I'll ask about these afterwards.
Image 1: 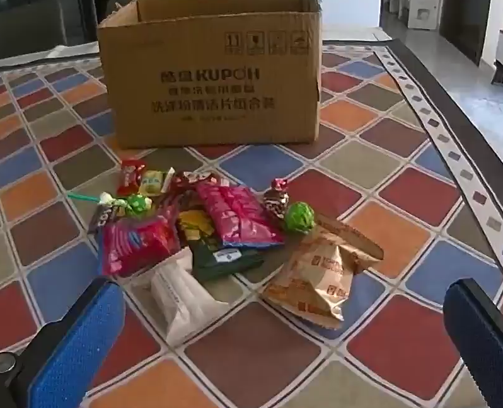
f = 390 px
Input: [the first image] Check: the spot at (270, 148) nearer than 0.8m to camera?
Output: Yes.
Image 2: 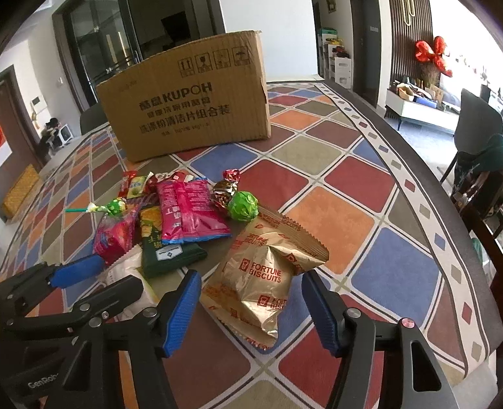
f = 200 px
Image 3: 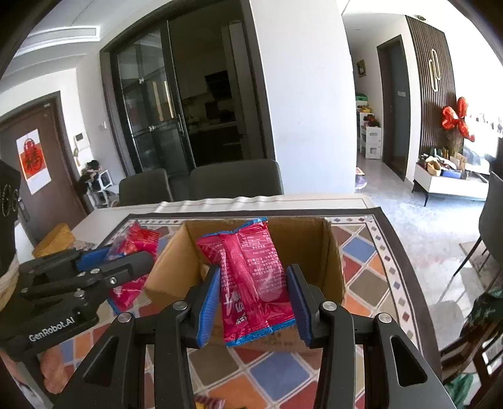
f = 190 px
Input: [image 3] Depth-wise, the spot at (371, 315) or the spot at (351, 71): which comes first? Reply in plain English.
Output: When the spot at (371, 315) and the spot at (351, 71) are compared by distance to the camera, the closer is the spot at (371, 315).
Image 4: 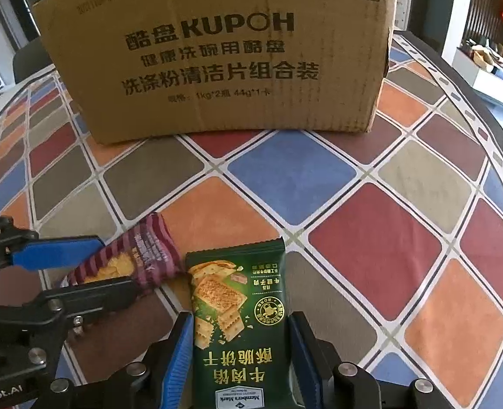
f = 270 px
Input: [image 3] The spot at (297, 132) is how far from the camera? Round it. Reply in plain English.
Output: Measured from the camera, the spot at (297, 132) is 1.21m away.
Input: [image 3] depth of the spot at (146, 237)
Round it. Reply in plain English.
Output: The distance between the lens and the spot at (146, 237) is 0.12m.
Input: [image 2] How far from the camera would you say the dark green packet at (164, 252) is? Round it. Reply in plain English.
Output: The z-distance from the camera to the dark green packet at (164, 252) is 0.14m.
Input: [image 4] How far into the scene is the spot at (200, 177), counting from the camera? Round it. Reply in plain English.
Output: The range from the camera to the spot at (200, 177) is 0.18m.
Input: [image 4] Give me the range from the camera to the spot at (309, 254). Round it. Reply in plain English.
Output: The camera sees the spot at (309, 254) at a depth of 0.14m.
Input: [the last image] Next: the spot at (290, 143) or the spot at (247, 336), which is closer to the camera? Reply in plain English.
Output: Between the spot at (290, 143) and the spot at (247, 336), the one that comes first in depth is the spot at (247, 336).
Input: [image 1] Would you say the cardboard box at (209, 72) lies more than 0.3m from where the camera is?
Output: Yes.
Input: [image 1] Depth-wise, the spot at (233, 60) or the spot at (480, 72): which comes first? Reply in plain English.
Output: Of the spot at (233, 60) and the spot at (480, 72), the lower depth value goes to the spot at (233, 60).
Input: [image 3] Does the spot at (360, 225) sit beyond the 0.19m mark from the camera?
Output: Yes.
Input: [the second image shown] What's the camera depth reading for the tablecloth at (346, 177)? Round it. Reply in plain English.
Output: The tablecloth at (346, 177) is at a depth of 0.20m.
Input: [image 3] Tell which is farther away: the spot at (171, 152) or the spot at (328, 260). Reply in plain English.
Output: Given the spot at (171, 152) and the spot at (328, 260), the farther one from the lens is the spot at (171, 152).
